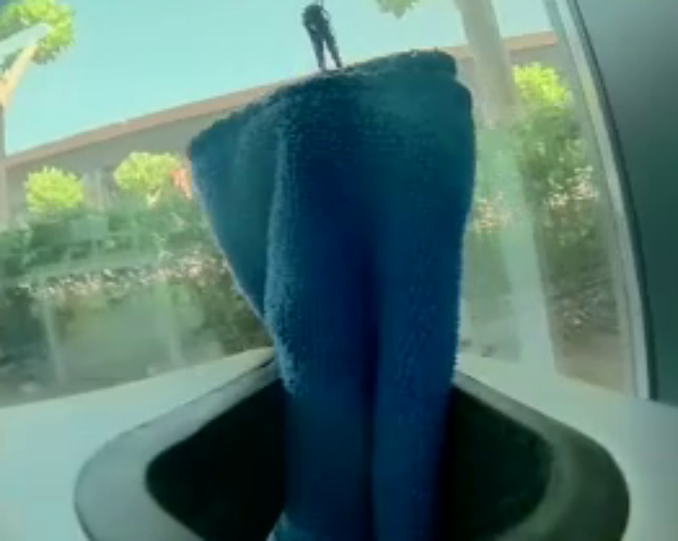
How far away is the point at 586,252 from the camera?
226mm

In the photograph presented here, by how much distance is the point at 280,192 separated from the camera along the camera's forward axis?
0.275 feet

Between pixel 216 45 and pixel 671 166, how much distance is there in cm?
30.1

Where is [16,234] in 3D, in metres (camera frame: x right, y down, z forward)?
(-0.285, -0.016, 0.296)

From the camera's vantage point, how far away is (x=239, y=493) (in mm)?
85

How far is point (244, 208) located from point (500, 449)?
8.0cm

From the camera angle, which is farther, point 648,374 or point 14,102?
point 14,102

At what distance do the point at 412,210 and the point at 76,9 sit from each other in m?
0.346

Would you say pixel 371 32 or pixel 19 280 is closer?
pixel 371 32

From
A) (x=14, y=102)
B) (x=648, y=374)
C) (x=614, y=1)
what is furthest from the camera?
(x=14, y=102)

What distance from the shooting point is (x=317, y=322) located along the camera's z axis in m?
0.084

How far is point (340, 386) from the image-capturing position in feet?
0.283

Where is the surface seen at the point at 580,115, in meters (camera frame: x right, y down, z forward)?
(0.147, -0.087, 0.197)

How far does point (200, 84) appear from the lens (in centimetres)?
25.5

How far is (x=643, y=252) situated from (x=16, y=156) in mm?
471

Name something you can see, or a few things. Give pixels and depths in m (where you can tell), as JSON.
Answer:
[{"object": "blue cloth", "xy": [350, 335], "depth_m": 0.084}, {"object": "window glass", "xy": [174, 208]}]

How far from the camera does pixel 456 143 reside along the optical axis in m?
0.077

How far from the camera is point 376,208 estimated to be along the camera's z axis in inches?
3.12
